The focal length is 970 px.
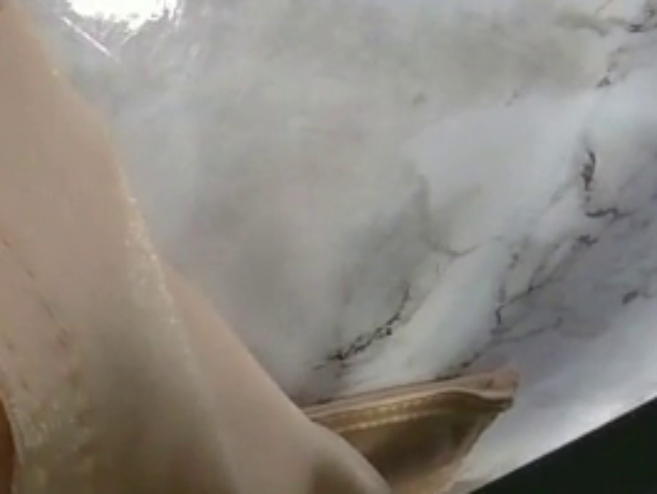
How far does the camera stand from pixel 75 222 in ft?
0.291

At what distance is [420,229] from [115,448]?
0.269 feet

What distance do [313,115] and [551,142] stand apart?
55mm

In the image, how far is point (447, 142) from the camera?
154mm

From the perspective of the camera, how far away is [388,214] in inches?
6.16

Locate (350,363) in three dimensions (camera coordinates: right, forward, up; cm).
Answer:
(0.4, 17.8, -2.2)

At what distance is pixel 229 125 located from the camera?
0.126 metres

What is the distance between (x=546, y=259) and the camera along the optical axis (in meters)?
0.196

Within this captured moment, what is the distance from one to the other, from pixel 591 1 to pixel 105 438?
0.334ft

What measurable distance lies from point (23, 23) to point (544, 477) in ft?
0.392

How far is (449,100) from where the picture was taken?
0.149 meters

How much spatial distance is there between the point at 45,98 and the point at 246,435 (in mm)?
54

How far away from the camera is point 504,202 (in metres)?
0.174

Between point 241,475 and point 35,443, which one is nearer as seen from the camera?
point 35,443

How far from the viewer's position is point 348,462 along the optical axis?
0.500 ft

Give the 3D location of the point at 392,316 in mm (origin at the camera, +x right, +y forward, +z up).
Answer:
(11, 176, -13)

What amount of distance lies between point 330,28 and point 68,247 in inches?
2.07

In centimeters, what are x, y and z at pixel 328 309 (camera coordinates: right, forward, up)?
(0.0, 16.3, -1.1)

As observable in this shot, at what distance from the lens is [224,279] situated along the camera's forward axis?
0.143 meters
